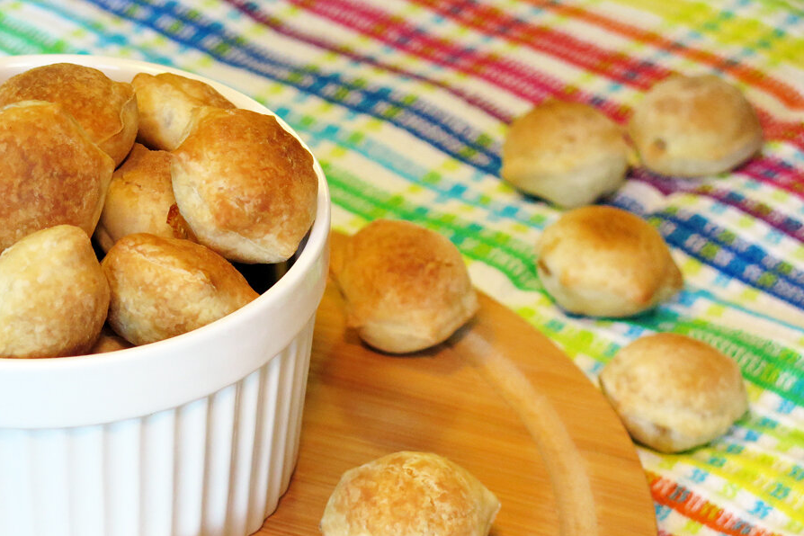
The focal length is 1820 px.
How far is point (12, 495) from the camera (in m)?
0.421
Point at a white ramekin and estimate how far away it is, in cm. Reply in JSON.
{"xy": [44, 426], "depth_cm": 40.7}
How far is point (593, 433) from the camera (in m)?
0.516
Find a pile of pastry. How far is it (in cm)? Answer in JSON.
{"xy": [38, 209], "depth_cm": 42.0}
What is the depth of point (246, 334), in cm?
42.2
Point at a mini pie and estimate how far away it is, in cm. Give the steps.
Pixel: (409, 520)
Edge pixels: (320, 518), (491, 522)
Size in the image = √((491 − 320)² + (522 − 518)²) = 171 px
Physical size ≈ 4.2 cm
Distance from the camera = focal length × physical size / size in the image = 1820 × 4.2 / 171 = 44.7 cm
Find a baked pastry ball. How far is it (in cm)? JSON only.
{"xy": [23, 174], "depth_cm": 41.9}
